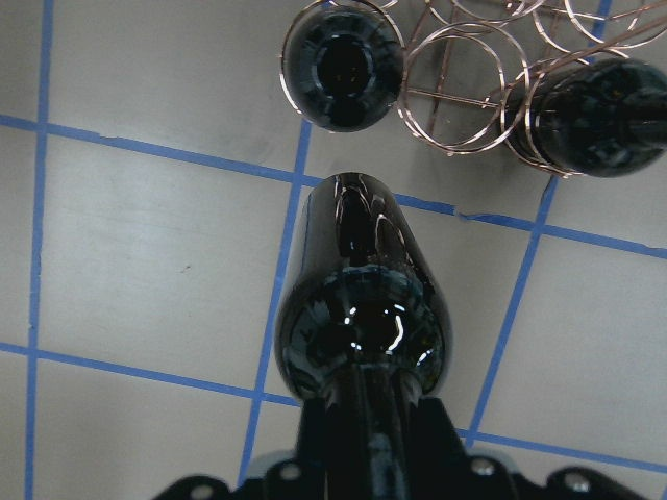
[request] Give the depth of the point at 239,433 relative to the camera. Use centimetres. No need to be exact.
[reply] 54 cm
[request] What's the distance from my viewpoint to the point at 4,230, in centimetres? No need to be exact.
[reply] 48 cm
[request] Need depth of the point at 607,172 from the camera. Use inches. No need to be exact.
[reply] 12 in
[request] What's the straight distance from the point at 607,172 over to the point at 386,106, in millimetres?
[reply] 142 mm
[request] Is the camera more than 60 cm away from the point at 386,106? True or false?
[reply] false
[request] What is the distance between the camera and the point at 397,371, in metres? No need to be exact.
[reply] 0.15 m
